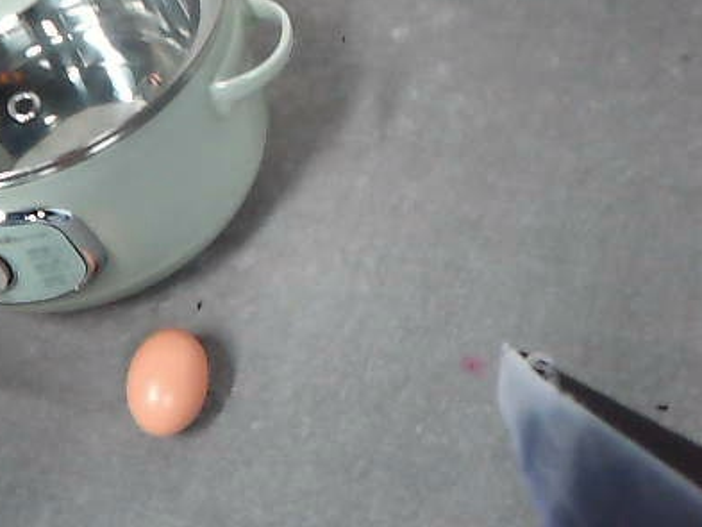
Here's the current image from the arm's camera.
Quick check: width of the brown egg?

I'd put it at 0.042 m.

